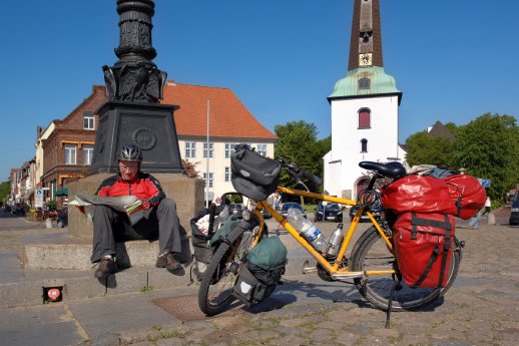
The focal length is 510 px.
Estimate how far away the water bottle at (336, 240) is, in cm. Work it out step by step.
Opposite edges: (341, 222), (329, 256)
Physical size ≈ 33.9 cm
Size in pixels = √((341 - 329)² + (256 - 222)²) = 36 px
Distance = focal length × physical size / size in pixels = 510 × 33.9 / 36 = 480.2 cm
